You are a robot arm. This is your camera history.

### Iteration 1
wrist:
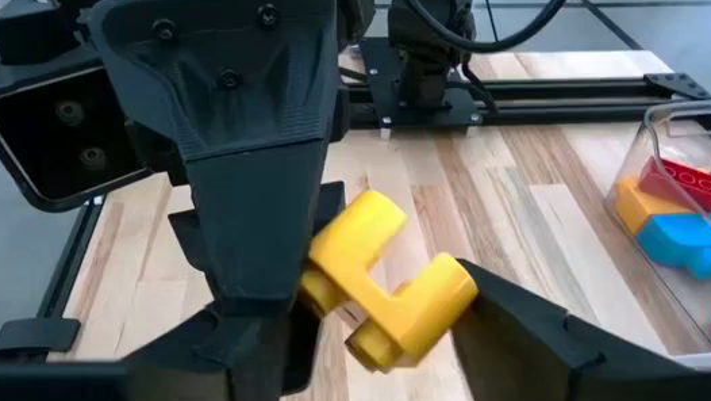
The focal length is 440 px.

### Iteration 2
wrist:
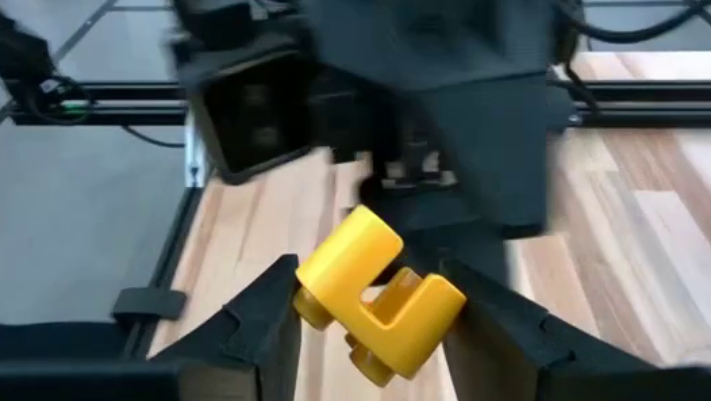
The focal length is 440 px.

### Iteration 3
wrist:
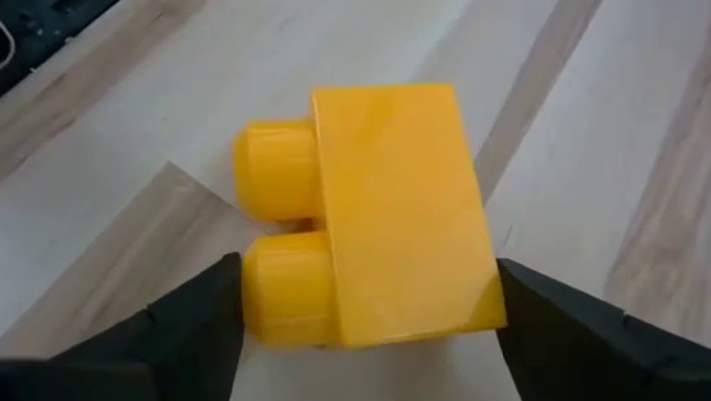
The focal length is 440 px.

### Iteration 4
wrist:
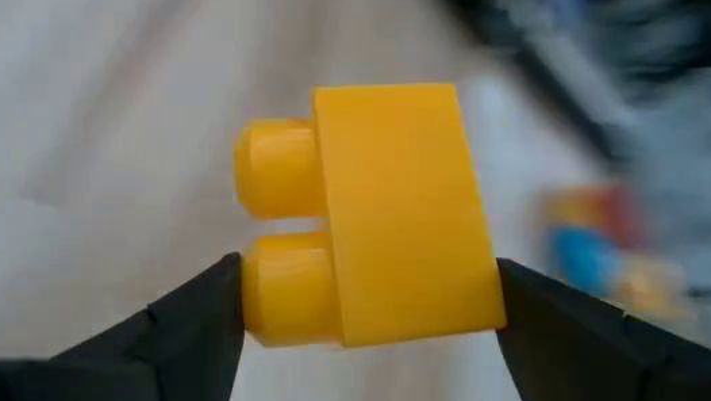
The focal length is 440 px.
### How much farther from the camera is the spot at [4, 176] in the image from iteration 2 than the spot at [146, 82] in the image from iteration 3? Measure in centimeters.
156.4 cm

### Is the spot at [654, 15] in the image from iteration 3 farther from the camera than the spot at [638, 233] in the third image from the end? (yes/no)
No

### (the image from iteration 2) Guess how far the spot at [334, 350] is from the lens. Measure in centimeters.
35.1 cm

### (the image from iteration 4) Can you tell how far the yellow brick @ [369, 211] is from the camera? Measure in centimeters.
9.9 cm

